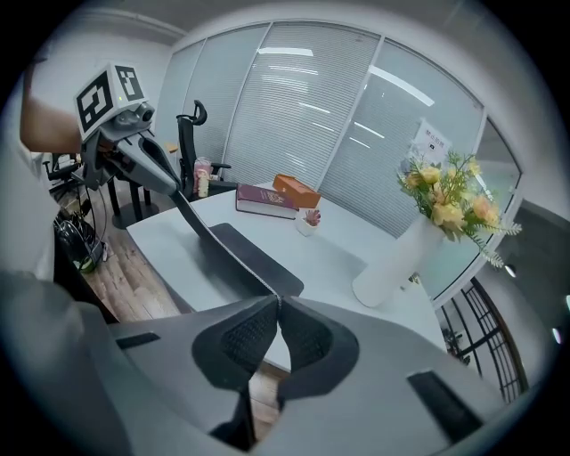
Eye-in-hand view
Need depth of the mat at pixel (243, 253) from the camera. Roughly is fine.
It's 28 centimeters away.
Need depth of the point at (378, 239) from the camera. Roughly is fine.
It's 70 centimeters away.
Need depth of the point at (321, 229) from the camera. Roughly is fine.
It's 53 centimeters away.
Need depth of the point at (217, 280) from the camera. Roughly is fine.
It's 21 centimeters away.
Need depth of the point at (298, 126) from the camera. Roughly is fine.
It's 98 centimeters away.
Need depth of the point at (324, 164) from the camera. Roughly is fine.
It's 104 centimeters away.
